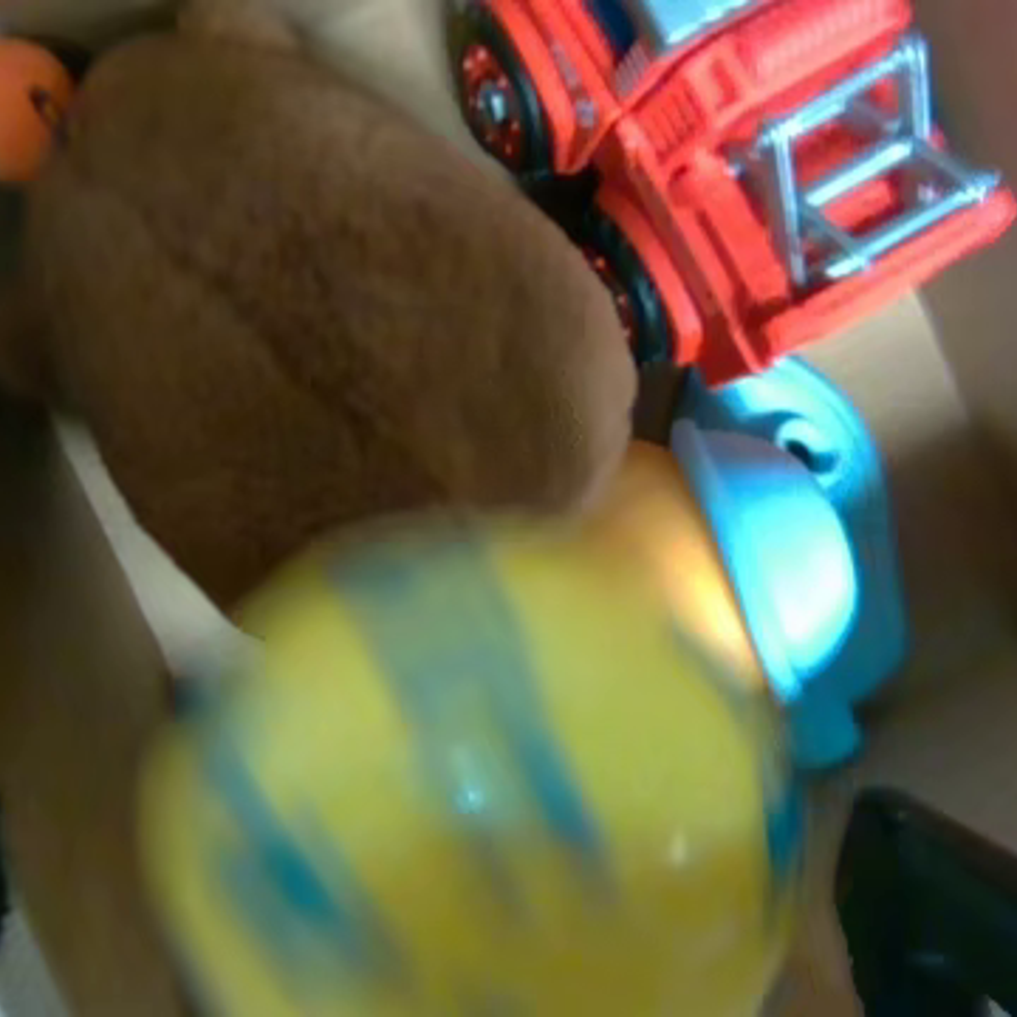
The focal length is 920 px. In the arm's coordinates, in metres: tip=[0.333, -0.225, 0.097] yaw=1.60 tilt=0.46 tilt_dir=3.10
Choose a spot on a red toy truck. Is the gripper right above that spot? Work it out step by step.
Red toy truck: at (792, 201)
Where the gripper would land: (399, 835)
Offset right in the picture ≈ 0.058 m
Offset up in the picture ≈ 0.080 m
Picture right, in the arm's axes = (cos(yaw), sin(yaw)) = (cos(1.60), sin(1.60)) = (-0.029, 1.000)
Picture up, in the arm's axes = (-sin(yaw), cos(yaw)) = (-1.000, -0.029)
Move = offset right × picture right + offset up × picture up = 0.058 × (-0.029, 1.000) + 0.080 × (-1.000, -0.029) = (-0.082, 0.056) m
New position = tip + move = (0.333, -0.225) + (-0.082, 0.056) = (0.251, -0.169) m
Length of the move = √((-0.082)² + 0.056²) = 0.099 m
Lined up (within 0.02 m)? 0.099 ≥ 0.02, so no
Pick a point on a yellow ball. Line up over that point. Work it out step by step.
Yellow ball: at (473, 815)
Where the gripper would land: (399, 835)
Offset right in the picture ≈ 0.007 m
Offset up in the picture ≈ 0.005 m
Picture right, in the arm's axes = (cos(yaw), sin(yaw)) = (cos(1.60), sin(1.60)) = (-0.029, 1.000)
Picture up, in the arm's axes = (-sin(yaw), cos(yaw)) = (-1.000, -0.029)
Move = offset right × picture right + offset up × picture up = 0.007 × (-0.029, 1.000) + 0.005 × (-1.000, -0.029) = (-0.005, 0.007) m
New position = tip + move = (0.333, -0.225) + (-0.005, 0.007) = (0.328, -0.218) m
Length of the move = √((-0.005)² + 0.007²) = 0.009 m
Already lined up (within 0.02 m)? 0.009 < 0.02, so yes
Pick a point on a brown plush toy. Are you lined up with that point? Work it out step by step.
Brown plush toy: at (309, 314)
Where the gripper would land: (399, 835)
Offset right in the picture ≈ -0.010 m
Offset up in the picture ≈ 0.056 m
Picture right, in the arm's axes = (cos(yaw), sin(yaw)) = (cos(1.60), sin(1.60)) = (-0.029, 1.000)
Picture up, in the arm's axes = (-sin(yaw), cos(yaw)) = (-1.000, -0.029)
Move = offset right × picture right + offset up × picture up = -0.010 × (-0.029, 1.000) + 0.056 × (-1.000, -0.029) = (-0.056, -0.012) m
New position = tip + move = (0.333, -0.225) + (-0.056, -0.012) = (0.277, -0.237) m
Length of the move = √((-0.056)² + (-0.012)²) = 0.057 m
Lined up (within 0.02 m)? 0.057 ≥ 0.02, so no
